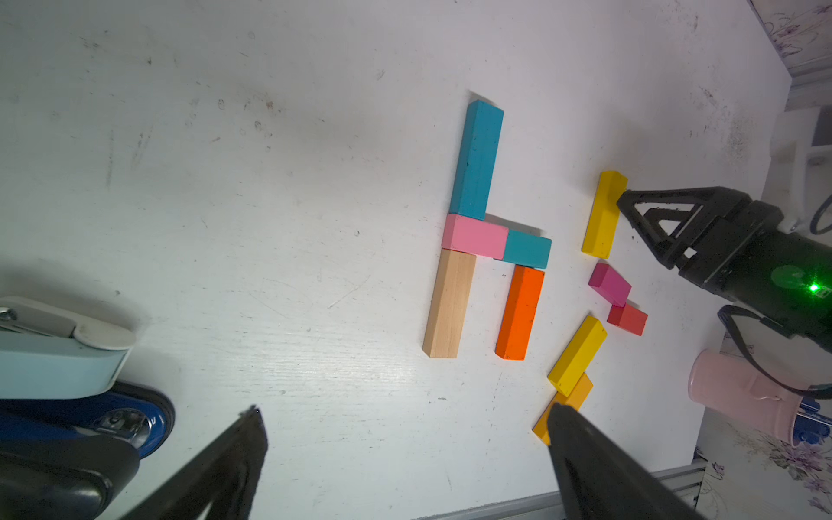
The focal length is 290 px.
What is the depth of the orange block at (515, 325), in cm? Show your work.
Physical size: about 9.0 cm
Endpoints: (508, 359), (530, 268)
Size in the image = sqrt((530 - 508)^2 + (359 - 268)^2) = 94 px
Depth = focal length * physical size / size in the image = 290 * 9.0 / 94 = 27.8 cm
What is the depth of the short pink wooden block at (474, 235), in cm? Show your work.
Physical size: about 2.8 cm
Endpoints: (471, 253), (478, 220)
Size in the image = sqrt((478 - 471)^2 + (253 - 220)^2) = 34 px
Depth = focal length * physical size / size in the image = 290 * 2.8 / 34 = 23.9 cm
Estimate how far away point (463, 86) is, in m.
0.248
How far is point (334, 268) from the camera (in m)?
0.222
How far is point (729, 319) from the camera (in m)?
0.231
